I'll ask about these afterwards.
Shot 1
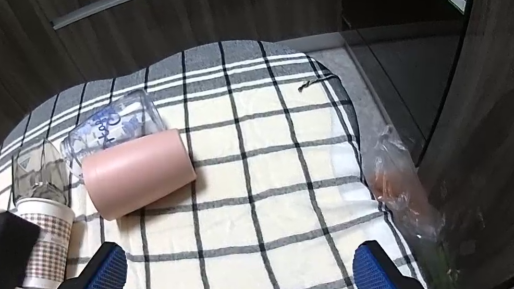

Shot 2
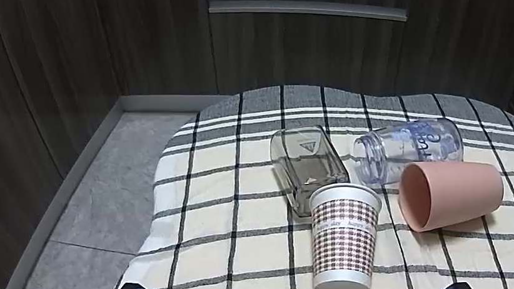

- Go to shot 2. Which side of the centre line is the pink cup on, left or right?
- right
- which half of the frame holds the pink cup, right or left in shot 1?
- left
